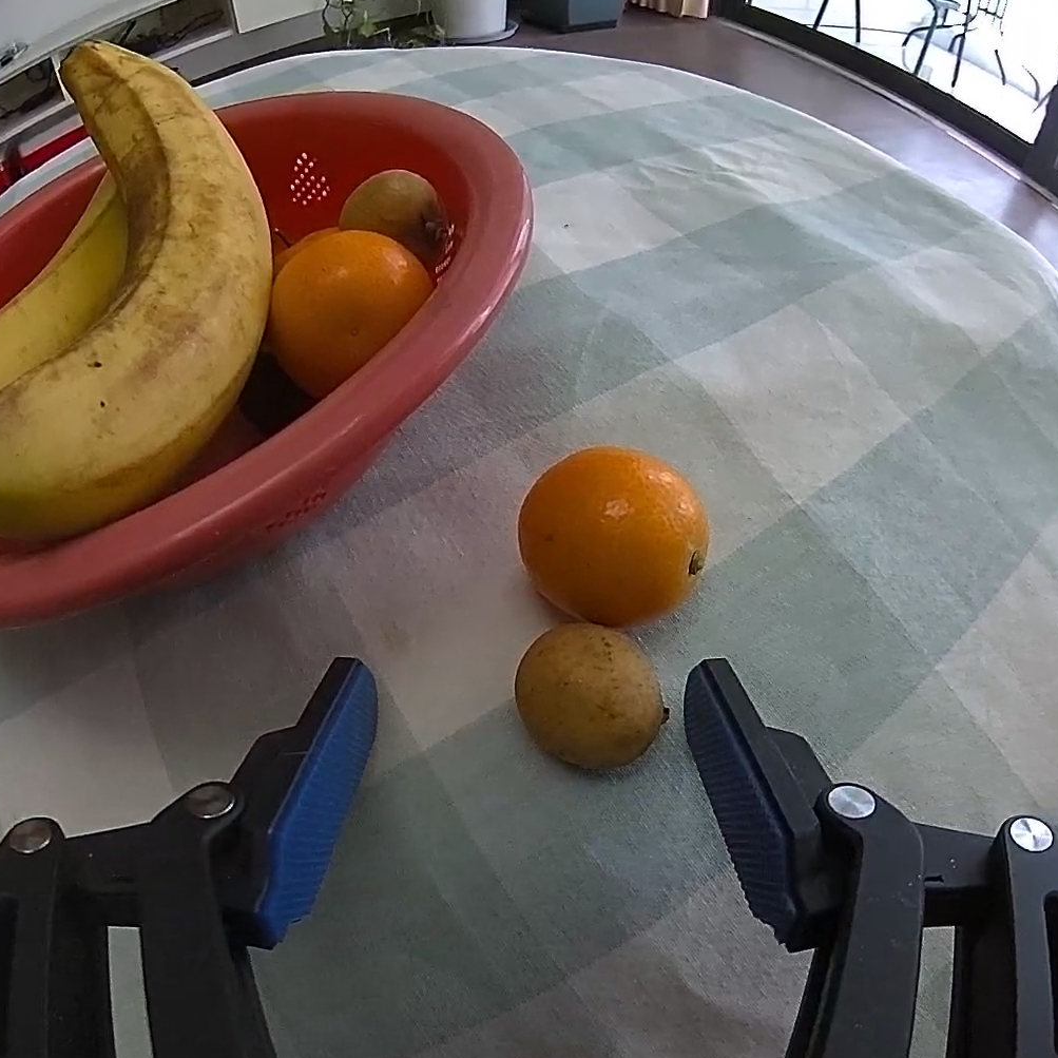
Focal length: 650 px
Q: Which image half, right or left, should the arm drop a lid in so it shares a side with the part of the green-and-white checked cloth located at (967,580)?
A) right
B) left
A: A
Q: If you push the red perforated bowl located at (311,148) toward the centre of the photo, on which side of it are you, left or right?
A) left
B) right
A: A
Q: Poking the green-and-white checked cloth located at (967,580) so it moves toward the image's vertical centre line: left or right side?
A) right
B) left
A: A
